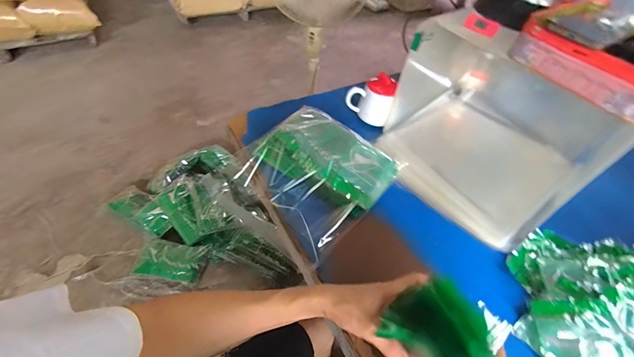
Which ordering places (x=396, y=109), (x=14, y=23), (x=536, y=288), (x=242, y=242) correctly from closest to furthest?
(x=536, y=288)
(x=396, y=109)
(x=242, y=242)
(x=14, y=23)

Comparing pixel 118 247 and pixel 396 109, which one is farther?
pixel 118 247

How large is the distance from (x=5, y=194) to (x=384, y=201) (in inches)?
66.96

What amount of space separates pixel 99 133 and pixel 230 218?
3.390 ft

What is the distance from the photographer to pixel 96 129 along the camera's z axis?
5.653 feet

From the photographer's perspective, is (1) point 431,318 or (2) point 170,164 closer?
(1) point 431,318

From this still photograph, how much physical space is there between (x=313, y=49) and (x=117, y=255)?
3.932 feet

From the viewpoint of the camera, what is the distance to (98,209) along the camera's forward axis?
1.357 meters

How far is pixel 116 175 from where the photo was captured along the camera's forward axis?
1538mm

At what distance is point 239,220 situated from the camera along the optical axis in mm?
1269

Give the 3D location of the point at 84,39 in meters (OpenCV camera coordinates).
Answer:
(-1.643, -0.982, 2.221)

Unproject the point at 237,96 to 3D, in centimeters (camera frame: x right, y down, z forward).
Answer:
(-49.7, -51.6, 196.8)

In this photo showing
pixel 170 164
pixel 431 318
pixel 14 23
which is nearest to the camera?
pixel 431 318

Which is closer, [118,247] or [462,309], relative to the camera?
[462,309]

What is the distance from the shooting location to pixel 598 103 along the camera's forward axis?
1.344 ft

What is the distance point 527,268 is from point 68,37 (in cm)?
284.8

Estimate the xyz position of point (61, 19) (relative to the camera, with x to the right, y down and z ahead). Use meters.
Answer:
(-1.680, -1.046, 2.062)

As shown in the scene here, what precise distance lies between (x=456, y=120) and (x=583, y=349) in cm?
59.7

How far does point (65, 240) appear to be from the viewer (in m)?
1.303

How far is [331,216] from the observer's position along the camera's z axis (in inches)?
22.04

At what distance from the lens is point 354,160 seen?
615 mm

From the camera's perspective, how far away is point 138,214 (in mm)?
1344

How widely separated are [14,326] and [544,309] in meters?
0.645
